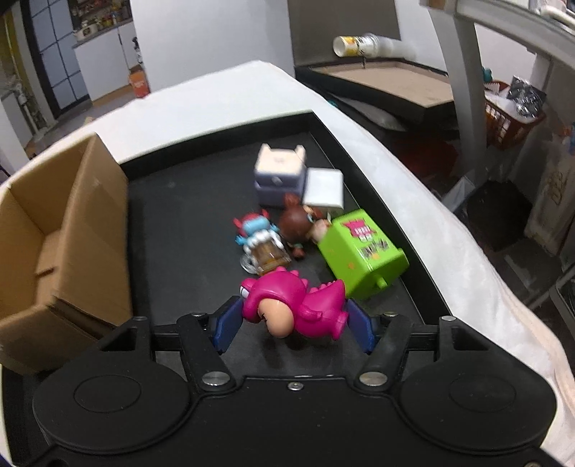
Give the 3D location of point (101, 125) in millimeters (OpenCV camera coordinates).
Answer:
(-426, -248, 434)

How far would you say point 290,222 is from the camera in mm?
191

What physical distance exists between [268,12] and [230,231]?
1566mm

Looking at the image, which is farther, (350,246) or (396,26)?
(396,26)

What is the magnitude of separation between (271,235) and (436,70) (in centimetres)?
75.6

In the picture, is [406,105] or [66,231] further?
[406,105]

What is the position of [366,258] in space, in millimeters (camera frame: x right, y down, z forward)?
(41, 12, 151)

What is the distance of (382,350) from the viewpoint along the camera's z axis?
6.9cm

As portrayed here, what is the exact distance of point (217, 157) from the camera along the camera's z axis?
0.939 feet

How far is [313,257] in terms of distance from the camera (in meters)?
0.202

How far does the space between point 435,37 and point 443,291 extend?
0.829 meters

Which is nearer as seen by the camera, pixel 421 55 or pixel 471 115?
pixel 471 115

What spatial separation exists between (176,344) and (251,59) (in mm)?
1668

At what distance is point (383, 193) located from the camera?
236 millimetres

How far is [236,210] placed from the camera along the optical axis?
23.4cm

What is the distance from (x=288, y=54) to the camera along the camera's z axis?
4.503ft

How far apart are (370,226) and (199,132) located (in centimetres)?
28.5

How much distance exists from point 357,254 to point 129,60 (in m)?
2.830

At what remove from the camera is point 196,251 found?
21.0cm

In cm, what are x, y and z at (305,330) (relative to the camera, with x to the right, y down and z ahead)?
(0.5, 4.5, 12.5)

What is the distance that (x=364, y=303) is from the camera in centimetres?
17.6

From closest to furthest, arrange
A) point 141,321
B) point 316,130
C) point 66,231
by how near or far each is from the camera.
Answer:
1. point 141,321
2. point 66,231
3. point 316,130

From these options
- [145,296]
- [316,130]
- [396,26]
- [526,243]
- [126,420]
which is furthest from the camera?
[396,26]
